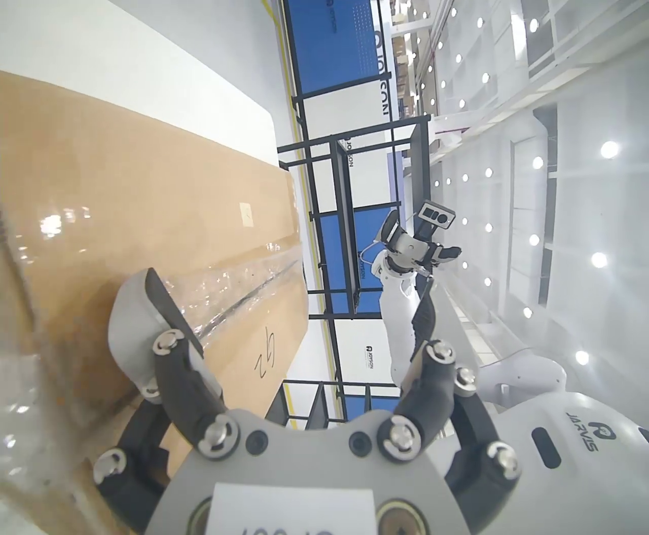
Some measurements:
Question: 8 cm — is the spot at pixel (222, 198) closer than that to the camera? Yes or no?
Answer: No.

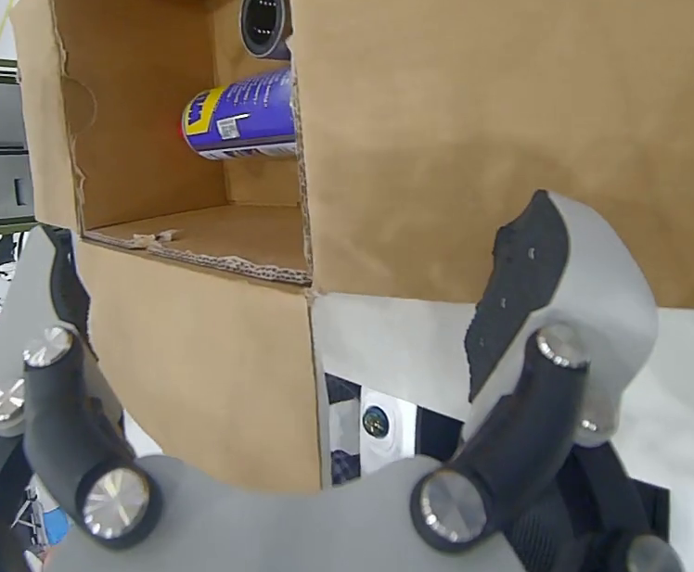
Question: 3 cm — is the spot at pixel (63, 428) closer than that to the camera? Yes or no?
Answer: No.

